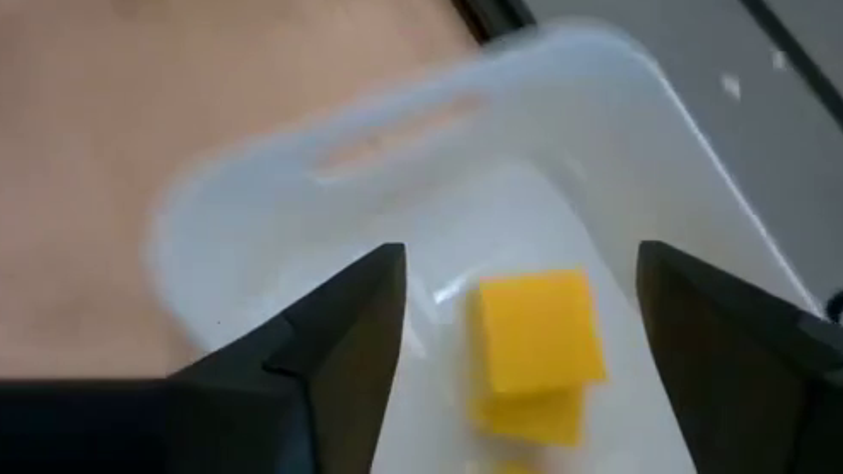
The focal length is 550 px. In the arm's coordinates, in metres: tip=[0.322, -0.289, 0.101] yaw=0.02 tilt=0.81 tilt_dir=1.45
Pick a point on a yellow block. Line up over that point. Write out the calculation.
Yellow block: at (540, 340)
Where the gripper would land: (464, 332)
Gap right in the picture ≈ 0.020 m
Gap up in the picture ≈ -0.005 m
Picture right, in the arm's axes = (cos(yaw), sin(yaw)) = (cos(0.02), sin(0.02)) = (1.000, 0.020)
Picture up, in the arm's axes = (-sin(yaw), cos(yaw)) = (-0.020, 1.000)
Move = gap right × picture right + gap up × picture up = 0.020 × (1.000, 0.020) + (-0.005) × (-0.020, 1.000) = (0.020, -0.005) m
Target = tip + move = (0.322, -0.289) + (0.020, -0.005) = (0.342, -0.294) m
Distance to move = √(0.020² + (-0.005)²) = 0.021 m
Lined up already (within 0.02 m)? 0.021 ≥ 0.02, so no
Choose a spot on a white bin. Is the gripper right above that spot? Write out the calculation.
White bin: at (565, 169)
Where the gripper would land: (464, 332)
Gap right in the picture ≈ 0.038 m
Gap up in the picture ≈ 0.062 m
Picture right, in the arm's axes = (cos(yaw), sin(yaw)) = (cos(0.02), sin(0.02)) = (1.000, 0.020)
Picture up, in the arm's axes = (-sin(yaw), cos(yaw)) = (-0.020, 1.000)
Move = gap right × picture right + gap up × picture up = 0.038 × (1.000, 0.020) + 0.062 × (-0.020, 1.000) = (0.037, 0.063) m
Target = tip + move = (0.322, -0.289) + (0.037, 0.063) = (0.359, -0.226) m
Distance to move = √(0.037² + 0.063²) = 0.073 m
Lined up (within 0.02 m)? 0.073 ≥ 0.02, so no
